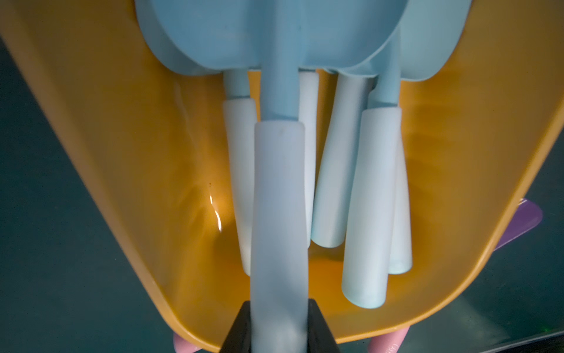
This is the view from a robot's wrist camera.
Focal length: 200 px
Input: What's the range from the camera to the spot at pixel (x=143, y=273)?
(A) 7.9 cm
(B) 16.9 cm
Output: (A)
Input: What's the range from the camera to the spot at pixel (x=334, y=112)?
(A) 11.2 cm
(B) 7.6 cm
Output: (A)
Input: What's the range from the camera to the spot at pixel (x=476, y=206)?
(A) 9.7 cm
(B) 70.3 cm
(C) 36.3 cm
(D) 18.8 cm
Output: (A)
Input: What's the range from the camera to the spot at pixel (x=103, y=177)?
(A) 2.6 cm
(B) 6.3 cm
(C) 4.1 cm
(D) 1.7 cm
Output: (B)
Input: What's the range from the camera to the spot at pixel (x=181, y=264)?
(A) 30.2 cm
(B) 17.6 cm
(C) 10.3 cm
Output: (C)
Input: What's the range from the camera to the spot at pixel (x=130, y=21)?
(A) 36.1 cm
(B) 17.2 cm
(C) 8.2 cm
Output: (C)
